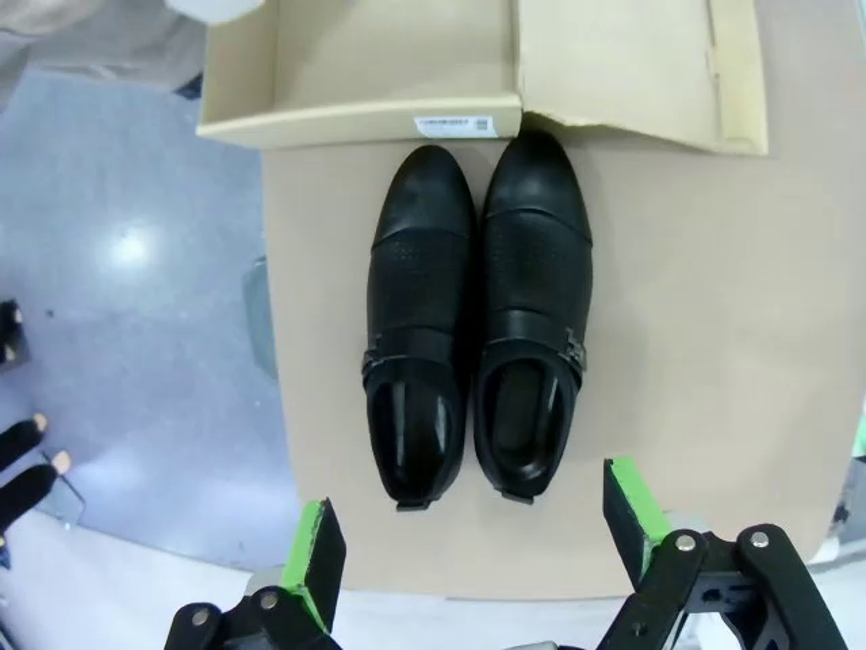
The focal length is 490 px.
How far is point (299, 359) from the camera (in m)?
0.435
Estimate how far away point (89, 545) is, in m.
1.726
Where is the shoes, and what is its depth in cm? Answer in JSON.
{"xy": [521, 278], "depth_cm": 33.5}
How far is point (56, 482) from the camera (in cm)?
167.3
